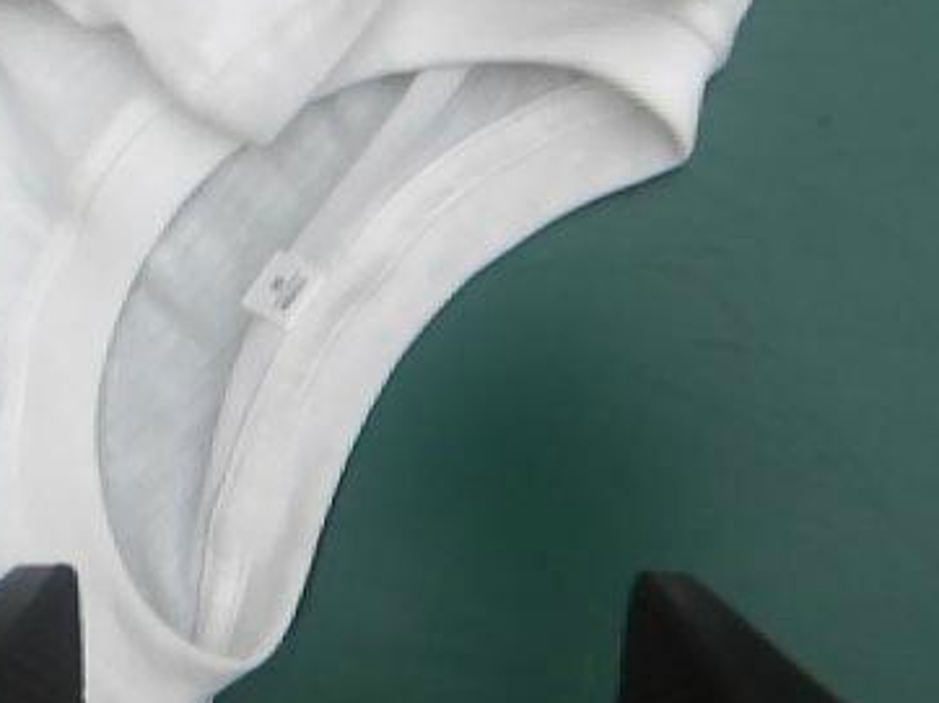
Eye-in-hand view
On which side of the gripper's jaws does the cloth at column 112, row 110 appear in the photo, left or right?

Left

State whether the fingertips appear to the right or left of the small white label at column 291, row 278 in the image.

Right

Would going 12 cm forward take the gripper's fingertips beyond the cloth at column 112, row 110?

Nope

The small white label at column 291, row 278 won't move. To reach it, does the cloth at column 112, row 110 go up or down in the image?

Down

